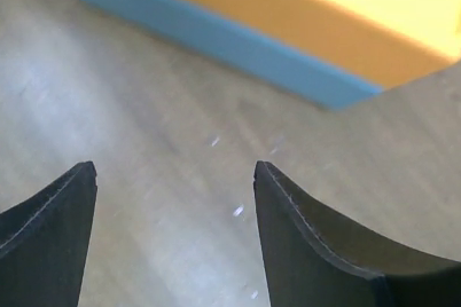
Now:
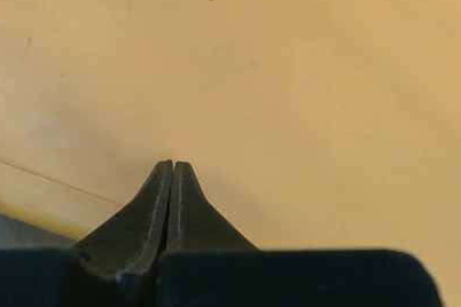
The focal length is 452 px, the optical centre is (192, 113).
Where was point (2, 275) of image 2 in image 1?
on the gripper
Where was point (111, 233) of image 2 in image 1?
on the gripper
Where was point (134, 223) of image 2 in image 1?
on the gripper
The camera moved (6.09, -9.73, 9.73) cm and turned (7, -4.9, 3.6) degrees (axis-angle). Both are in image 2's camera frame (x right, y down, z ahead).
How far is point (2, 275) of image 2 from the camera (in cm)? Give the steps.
Match in image 1: it moves with the camera, so can't triangulate
Depth by eye: about 3.3 cm
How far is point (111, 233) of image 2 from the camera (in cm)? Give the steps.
Match in image 1: it moves with the camera, so can't triangulate
Depth by eye: about 8.8 cm
